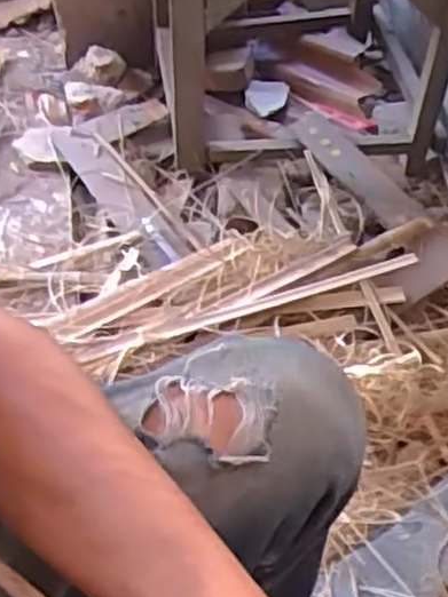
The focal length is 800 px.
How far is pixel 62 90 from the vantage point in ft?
4.923

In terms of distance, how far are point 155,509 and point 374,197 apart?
0.982m

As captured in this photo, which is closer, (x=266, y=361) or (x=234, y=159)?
(x=266, y=361)

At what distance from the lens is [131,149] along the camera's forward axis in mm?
1366

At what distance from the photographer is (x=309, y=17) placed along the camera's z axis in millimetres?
1571

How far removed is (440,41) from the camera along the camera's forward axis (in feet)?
3.910

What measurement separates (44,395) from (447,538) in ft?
2.018

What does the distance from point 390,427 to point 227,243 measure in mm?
364

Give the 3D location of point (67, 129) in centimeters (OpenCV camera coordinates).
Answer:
(-27.4, -29.6, 140.5)

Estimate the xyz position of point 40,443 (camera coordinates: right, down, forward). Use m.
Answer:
(-0.086, 0.068, 0.385)

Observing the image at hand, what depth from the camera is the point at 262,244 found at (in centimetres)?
116.2

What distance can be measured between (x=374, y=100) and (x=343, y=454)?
3.816 feet

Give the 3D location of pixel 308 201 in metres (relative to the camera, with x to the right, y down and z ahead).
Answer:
(0.137, -0.156, 1.280)

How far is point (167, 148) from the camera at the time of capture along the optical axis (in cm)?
137.5

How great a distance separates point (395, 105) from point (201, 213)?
46.4cm

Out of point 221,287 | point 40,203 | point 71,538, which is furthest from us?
point 40,203

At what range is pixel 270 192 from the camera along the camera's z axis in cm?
124.1

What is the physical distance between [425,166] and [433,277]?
334mm

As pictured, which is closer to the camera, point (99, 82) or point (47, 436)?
point (47, 436)

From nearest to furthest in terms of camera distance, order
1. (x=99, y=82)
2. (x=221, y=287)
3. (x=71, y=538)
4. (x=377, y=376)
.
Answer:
(x=71, y=538) < (x=377, y=376) < (x=221, y=287) < (x=99, y=82)

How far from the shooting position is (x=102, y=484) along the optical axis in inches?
14.43

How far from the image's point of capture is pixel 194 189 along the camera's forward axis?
132.2 centimetres
